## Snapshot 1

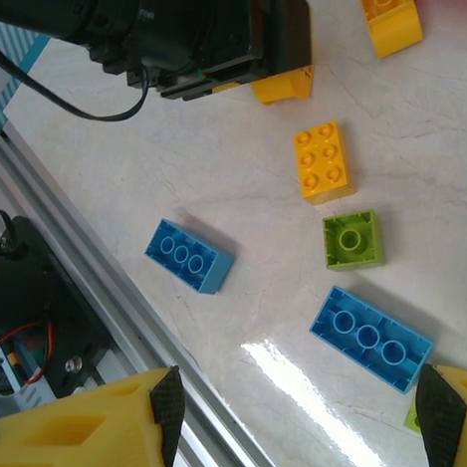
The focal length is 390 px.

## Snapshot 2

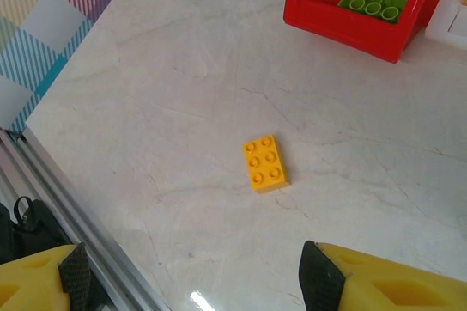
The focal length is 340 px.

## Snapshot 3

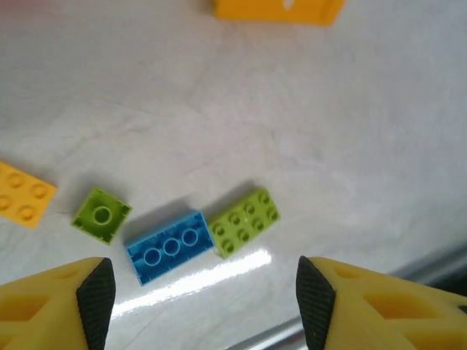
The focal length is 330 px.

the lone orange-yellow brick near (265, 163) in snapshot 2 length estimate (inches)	2
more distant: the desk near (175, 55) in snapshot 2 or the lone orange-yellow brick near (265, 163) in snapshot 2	desk
